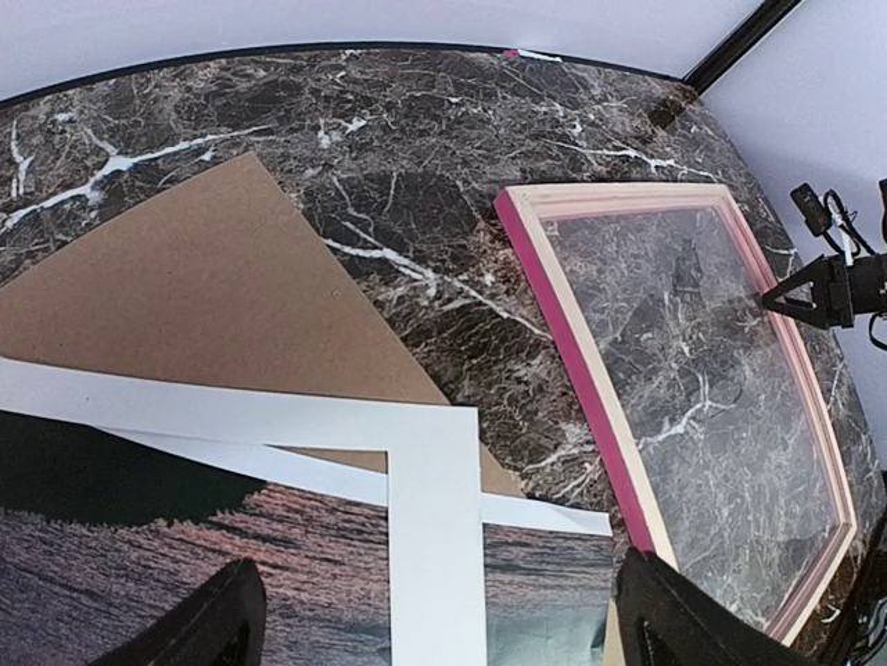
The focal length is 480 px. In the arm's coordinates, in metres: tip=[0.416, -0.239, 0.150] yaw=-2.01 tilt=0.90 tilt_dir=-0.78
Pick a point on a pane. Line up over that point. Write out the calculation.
Pane: pixel (685, 336)
Going straight down, the gripper lands at: (334, 557)
Gap right in the picture ≈ 0.276 m
Gap up in the picture ≈ 0.152 m
Picture right, in the arm's axes = (cos(yaw), sin(yaw)) = (cos(-2.01), sin(-2.01)) = (-0.425, -0.905)
Picture up, in the arm's axes = (-sin(yaw), cos(yaw)) = (0.905, -0.425)
Move = gap right × picture right + gap up × picture up = 0.276 × (-0.425, -0.905) + 0.152 × (0.905, -0.425) = (0.020, -0.314) m
New position = tip + move = (0.416, -0.239) + (0.020, -0.314) = (0.436, -0.553) m
Length of the move = √(0.020² + (-0.314)²) = 0.315 m
Lined up before moving (within 0.02 m)? 0.315 ≥ 0.02, so no
